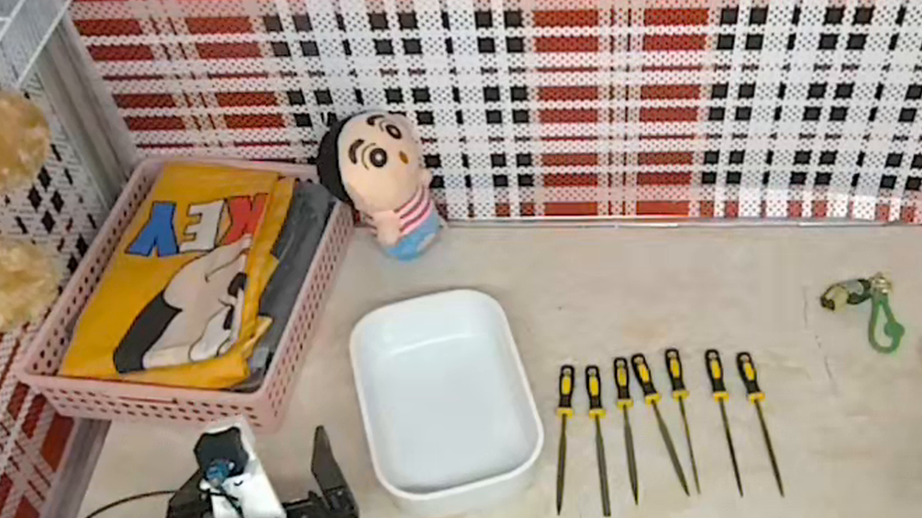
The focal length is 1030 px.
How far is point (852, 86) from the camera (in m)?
1.154
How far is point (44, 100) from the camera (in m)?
1.077
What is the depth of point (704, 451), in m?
1.043
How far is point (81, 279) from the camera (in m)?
1.100
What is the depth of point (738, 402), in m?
1.087
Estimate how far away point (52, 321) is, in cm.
105.6
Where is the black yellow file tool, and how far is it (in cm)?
(567, 385), 108.1 cm
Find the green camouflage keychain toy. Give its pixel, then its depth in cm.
(865, 290), 115.7 cm
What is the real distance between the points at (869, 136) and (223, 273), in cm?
74.8
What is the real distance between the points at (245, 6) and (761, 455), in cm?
70.2
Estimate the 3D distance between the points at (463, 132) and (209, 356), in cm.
38.8
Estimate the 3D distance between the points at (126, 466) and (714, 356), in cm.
61.8
